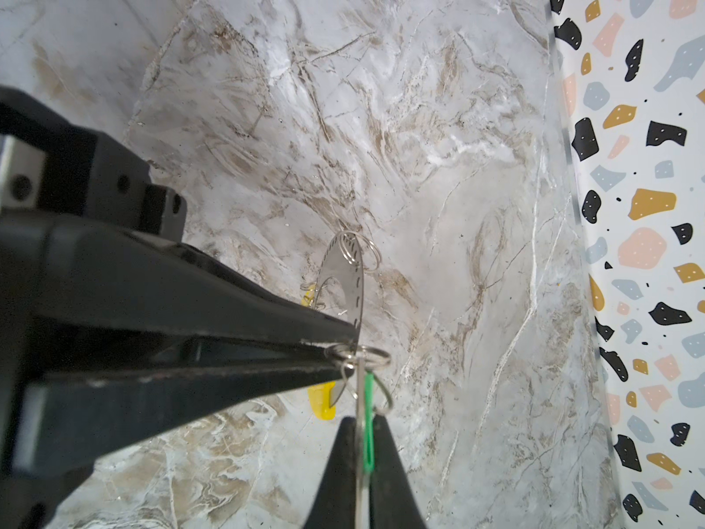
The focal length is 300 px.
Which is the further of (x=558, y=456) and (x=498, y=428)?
(x=558, y=456)

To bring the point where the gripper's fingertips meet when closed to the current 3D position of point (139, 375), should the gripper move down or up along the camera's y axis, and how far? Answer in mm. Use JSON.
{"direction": "up", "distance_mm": 25}

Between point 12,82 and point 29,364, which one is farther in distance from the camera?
point 12,82

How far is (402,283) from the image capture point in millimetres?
364

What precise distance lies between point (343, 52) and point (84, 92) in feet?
0.821

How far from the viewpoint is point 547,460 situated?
0.442 m

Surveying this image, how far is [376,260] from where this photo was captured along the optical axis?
1.157ft

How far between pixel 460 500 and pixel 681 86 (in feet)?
1.851

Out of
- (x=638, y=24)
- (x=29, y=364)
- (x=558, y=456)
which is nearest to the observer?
(x=29, y=364)

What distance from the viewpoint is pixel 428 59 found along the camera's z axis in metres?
0.370

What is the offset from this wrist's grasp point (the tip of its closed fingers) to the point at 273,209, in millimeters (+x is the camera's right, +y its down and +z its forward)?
(-85, -104, 222)

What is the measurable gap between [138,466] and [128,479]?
0.012 metres

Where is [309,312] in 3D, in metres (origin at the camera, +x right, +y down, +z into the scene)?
(-0.015, 0.016, 0.106)

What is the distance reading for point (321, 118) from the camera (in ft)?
1.083

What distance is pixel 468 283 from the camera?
39.4 centimetres

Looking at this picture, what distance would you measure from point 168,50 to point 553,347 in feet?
1.950

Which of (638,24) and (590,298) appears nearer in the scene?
(638,24)

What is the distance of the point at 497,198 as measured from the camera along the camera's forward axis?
0.407 m

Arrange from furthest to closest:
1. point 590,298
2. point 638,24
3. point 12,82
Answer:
point 590,298 > point 638,24 > point 12,82

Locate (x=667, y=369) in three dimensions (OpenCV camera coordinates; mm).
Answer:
(465, 144, 420)

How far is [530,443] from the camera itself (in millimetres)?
432

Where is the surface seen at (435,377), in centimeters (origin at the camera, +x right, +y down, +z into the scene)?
(10.8, 13.5, 38.0)

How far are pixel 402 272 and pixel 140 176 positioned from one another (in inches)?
11.54

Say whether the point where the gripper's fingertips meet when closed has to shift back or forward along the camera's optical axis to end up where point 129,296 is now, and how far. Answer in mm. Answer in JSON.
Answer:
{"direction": "back", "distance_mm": 23}

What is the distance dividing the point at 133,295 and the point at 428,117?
1.248 ft

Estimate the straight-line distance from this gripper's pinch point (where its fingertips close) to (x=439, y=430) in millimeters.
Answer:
344

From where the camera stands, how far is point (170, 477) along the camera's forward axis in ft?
0.957
